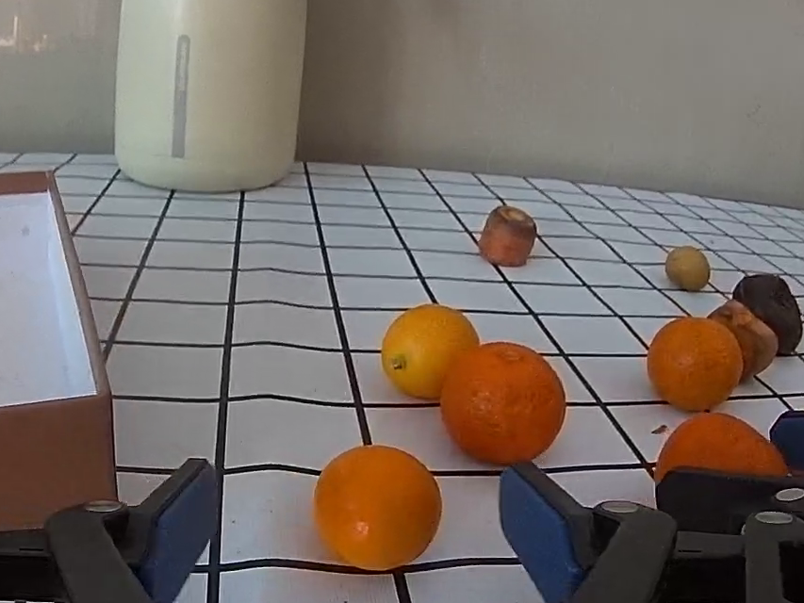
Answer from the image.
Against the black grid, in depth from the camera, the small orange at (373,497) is closer.
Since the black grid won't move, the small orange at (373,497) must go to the left in the image to meet it.
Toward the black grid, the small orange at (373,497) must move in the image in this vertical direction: up.
